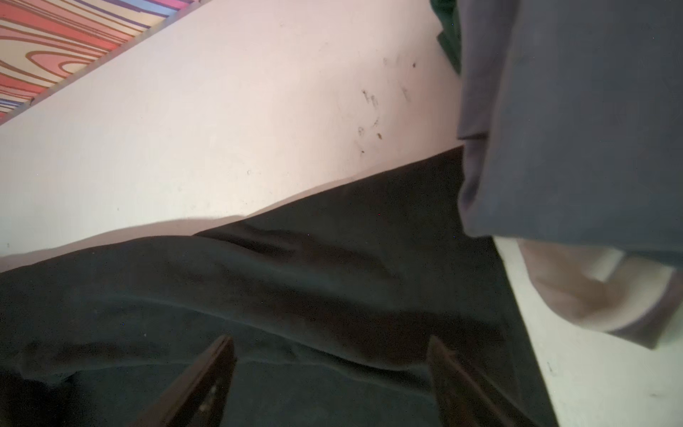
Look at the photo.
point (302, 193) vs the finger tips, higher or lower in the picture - higher
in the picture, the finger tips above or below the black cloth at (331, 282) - below
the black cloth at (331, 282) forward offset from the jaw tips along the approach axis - 7.0 cm
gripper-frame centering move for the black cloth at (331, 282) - 0.3 cm to the right, then 3.1 cm down
